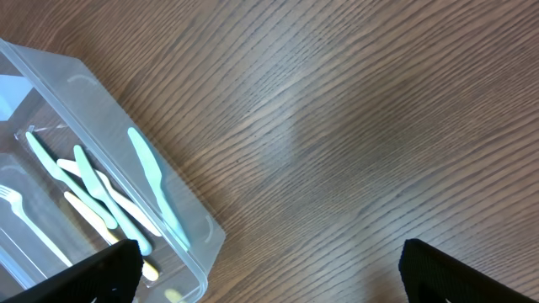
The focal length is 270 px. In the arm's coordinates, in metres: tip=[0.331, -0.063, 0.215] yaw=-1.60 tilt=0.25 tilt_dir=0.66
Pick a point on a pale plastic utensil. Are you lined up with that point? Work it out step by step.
Pale plastic utensil: at (68, 164)
Going straight down, the gripper lands at: (299, 136)
Error right in the image ≈ -0.309 m
Error up in the image ≈ -0.051 m
Image right, in the arm's axes = (cos(yaw), sin(yaw)) = (cos(-1.60), sin(-1.60)) = (-0.029, -1.000)
Image up, in the arm's axes = (-sin(yaw), cos(yaw)) = (1.000, -0.029)
Move = error right · image right + error up · image up = -0.309 · (-0.029, -1.000) + (-0.051) · (1.000, -0.029) = (-0.042, 0.310) m
Target = tip + move = (0.331, -0.063) + (-0.042, 0.310) = (0.289, 0.247) m
Length of the move = √((-0.042)² + 0.310²) = 0.313 m
Lined up (within 0.02 m)? 0.313 ≥ 0.02, so no
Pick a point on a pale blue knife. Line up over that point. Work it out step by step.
Pale blue knife: at (152, 171)
Going straight down, the gripper lands at: (299, 136)
Error right in the image ≈ -0.179 m
Error up in the image ≈ -0.050 m
Image right, in the arm's axes = (cos(yaw), sin(yaw)) = (cos(-1.60), sin(-1.60)) = (-0.029, -1.000)
Image up, in the arm's axes = (-sin(yaw), cos(yaw)) = (1.000, -0.029)
Move = error right · image right + error up · image up = -0.179 · (-0.029, -1.000) + (-0.050) · (1.000, -0.029) = (-0.045, 0.180) m
Target = tip + move = (0.331, -0.063) + (-0.045, 0.180) = (0.286, 0.117) m
Length of the move = √((-0.045)² + 0.180²) = 0.186 m
Lined up already (within 0.02 m)? 0.186 ≥ 0.02, so no
